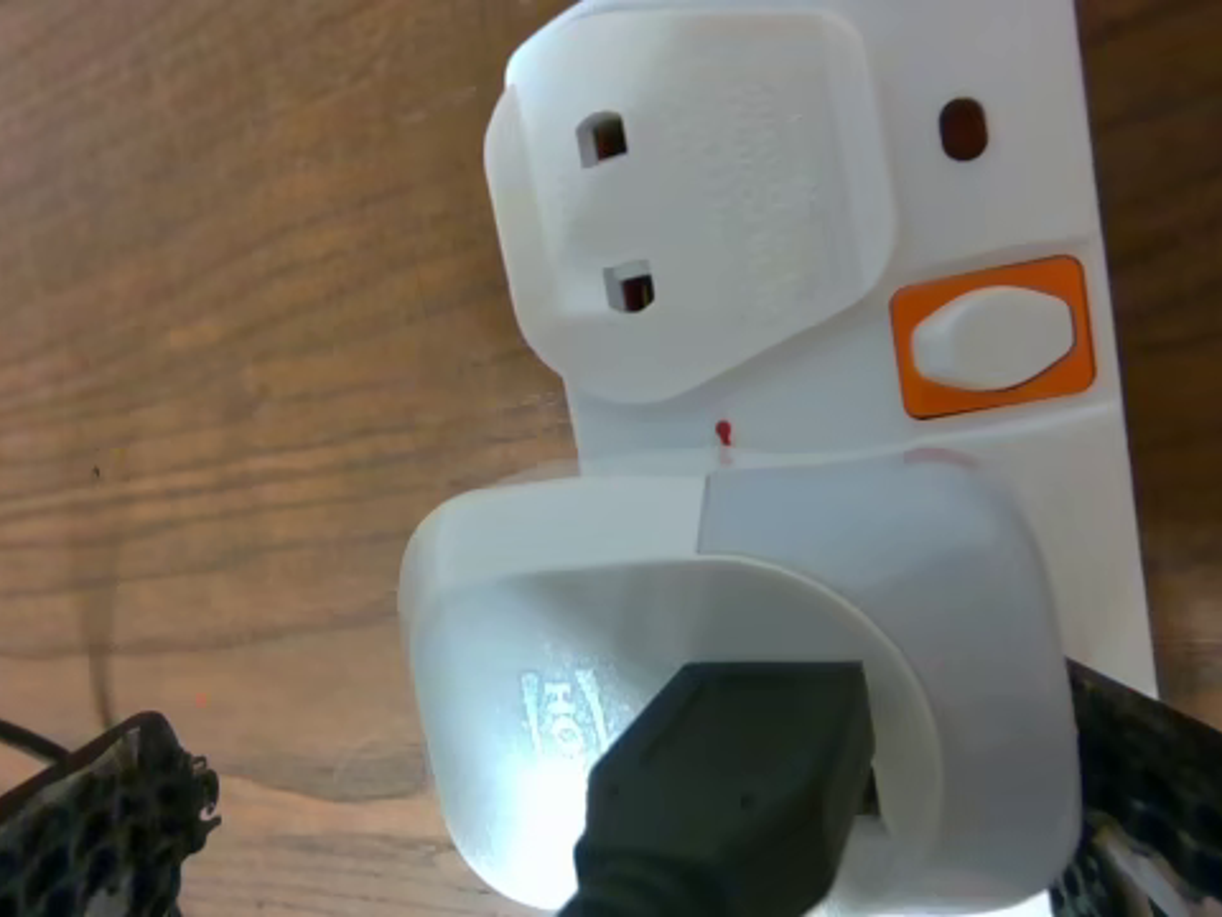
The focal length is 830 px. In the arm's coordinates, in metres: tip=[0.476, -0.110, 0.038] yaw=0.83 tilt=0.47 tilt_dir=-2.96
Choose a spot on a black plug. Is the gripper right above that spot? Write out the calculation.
Black plug: at (726, 780)
Going straight down, the gripper lands at: (568, 757)
Offset right in the picture ≈ 0.024 m
Offset up in the picture ≈ 0.019 m (measured parallel to the ground, though from here the point appears below the landing spot)
Picture right, in the arm's axes = (cos(yaw), sin(yaw)) = (cos(0.83), sin(0.83)) = (0.675, 0.738)
Picture up, in the arm's axes = (-sin(yaw), cos(yaw)) = (-0.738, 0.675)
Move = offset right * picture right + offset up * picture up = 0.024 * (0.675, 0.738) + 0.019 * (-0.738, 0.675) = (0.002, 0.031) m
Goal = tip + move = (0.476, -0.110) + (0.002, 0.031) = (0.478, -0.079) m
Length of the move = sqrt(0.002^2 + 0.031^2) = 0.031 m
Lined up (within 0.02 m)? 0.031 >= 0.02, so no
